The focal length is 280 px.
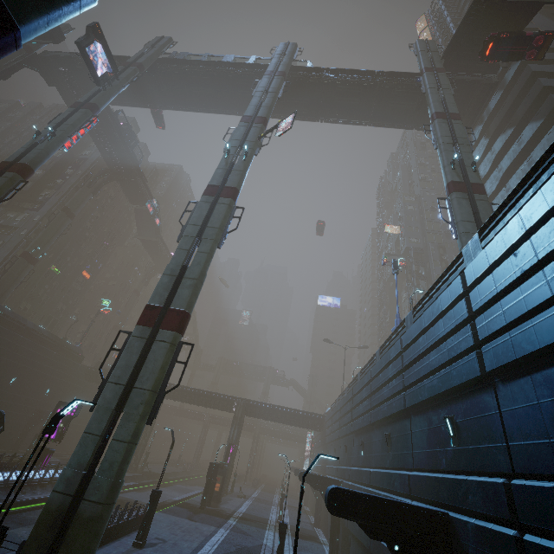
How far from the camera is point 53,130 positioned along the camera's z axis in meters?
22.2

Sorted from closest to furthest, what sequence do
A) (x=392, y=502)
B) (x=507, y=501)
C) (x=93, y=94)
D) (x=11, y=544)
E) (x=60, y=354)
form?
1. (x=507, y=501)
2. (x=392, y=502)
3. (x=11, y=544)
4. (x=93, y=94)
5. (x=60, y=354)

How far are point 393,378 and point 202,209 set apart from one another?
48.1 ft

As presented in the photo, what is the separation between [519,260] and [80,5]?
449 inches

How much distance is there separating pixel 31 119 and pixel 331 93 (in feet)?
228

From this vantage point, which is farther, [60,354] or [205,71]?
[60,354]

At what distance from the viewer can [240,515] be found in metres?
28.3

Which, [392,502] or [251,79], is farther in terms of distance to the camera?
[251,79]

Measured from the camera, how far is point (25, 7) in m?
4.59

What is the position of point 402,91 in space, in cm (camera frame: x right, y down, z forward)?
(1379, -2047, 3053)

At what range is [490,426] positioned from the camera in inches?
295

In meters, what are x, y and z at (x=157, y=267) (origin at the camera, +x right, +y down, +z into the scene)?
(-28.49, -2.18, 66.31)

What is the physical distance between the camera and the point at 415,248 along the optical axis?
50.8m

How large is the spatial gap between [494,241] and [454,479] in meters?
7.26

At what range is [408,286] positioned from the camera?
49219 millimetres

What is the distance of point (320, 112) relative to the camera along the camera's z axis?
3397cm

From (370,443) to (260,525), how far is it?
676 inches

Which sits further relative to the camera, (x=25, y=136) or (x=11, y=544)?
(x=25, y=136)

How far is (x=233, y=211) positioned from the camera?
17.1 metres

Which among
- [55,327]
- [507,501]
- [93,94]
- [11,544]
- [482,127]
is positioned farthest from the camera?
[55,327]

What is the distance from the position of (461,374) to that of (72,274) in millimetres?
63134

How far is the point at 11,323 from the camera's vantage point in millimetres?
33594

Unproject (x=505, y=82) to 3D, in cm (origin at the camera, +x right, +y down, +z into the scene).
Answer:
(2362, -2005, 2858)
